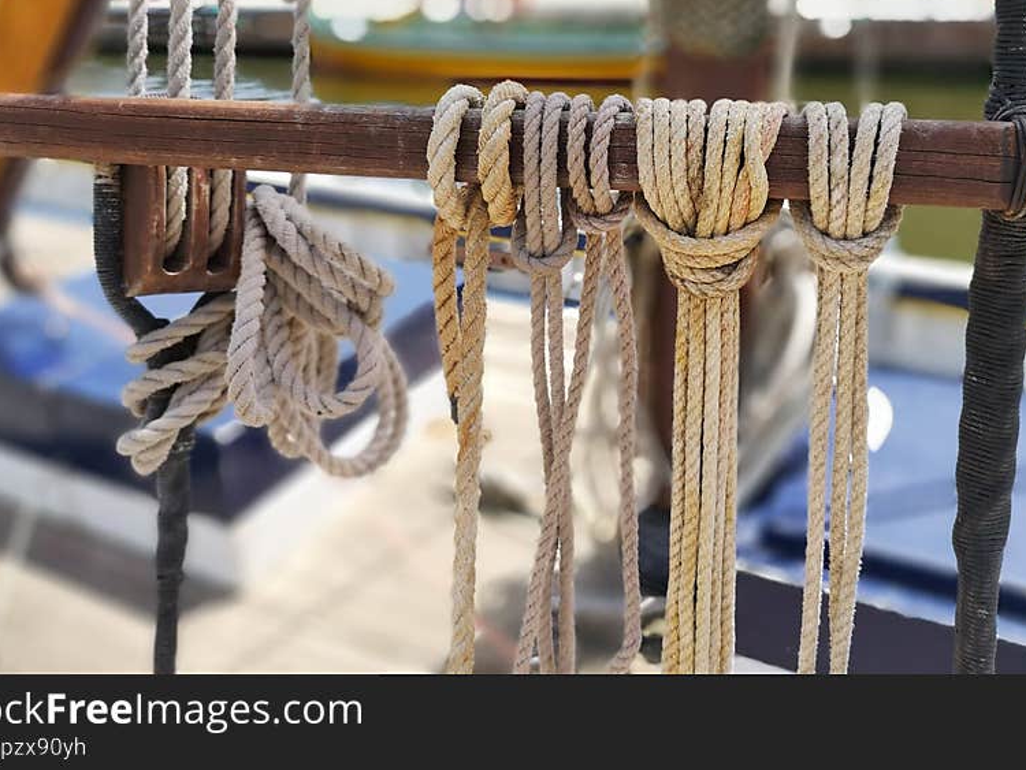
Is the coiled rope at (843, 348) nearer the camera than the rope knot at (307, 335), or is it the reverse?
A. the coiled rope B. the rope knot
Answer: A
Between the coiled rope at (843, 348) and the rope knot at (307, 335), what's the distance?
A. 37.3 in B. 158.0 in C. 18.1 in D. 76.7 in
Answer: C
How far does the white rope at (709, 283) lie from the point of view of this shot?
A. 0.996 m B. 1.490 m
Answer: A
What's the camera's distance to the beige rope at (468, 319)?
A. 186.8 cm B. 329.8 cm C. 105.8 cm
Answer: C
